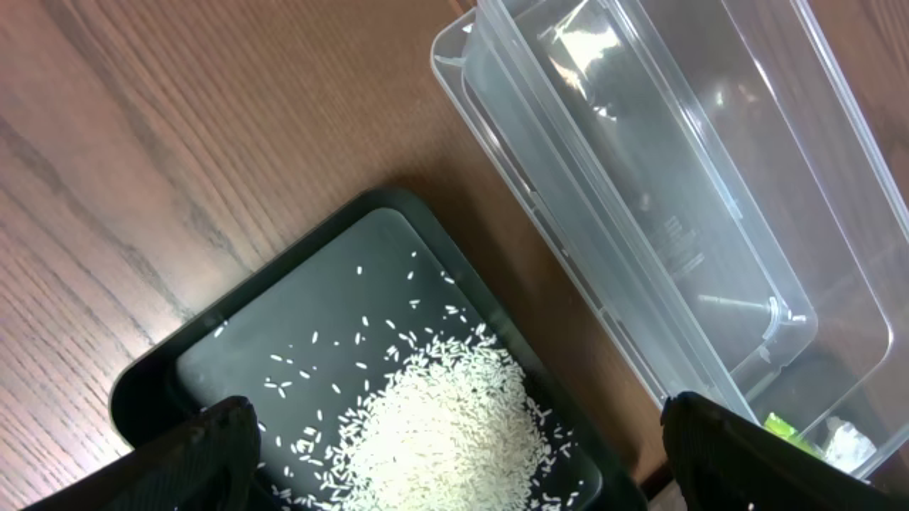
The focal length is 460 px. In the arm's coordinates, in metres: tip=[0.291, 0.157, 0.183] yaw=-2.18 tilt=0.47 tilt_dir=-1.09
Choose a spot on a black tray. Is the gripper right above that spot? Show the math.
Black tray: at (384, 234)
Going straight down, the gripper lands at: (384, 298)
Error right in the picture ≈ 0.001 m
Error up in the picture ≈ 0.039 m
Picture right, in the arm's axes = (cos(yaw), sin(yaw)) = (cos(-2.18), sin(-2.18)) = (-0.572, -0.820)
Picture up, in the arm's axes = (-sin(yaw), cos(yaw)) = (0.820, -0.572)
Move = error right × picture right + error up × picture up = 0.001 × (-0.572, -0.820) + 0.039 × (0.820, -0.572) = (0.031, -0.023) m
New position = tip + move = (0.291, 0.157) + (0.031, -0.023) = (0.322, 0.134) m
Length of the move = √(0.031² + (-0.023)²) = 0.039 m
Lined up (within 0.02 m)? 0.039 ≥ 0.02, so no
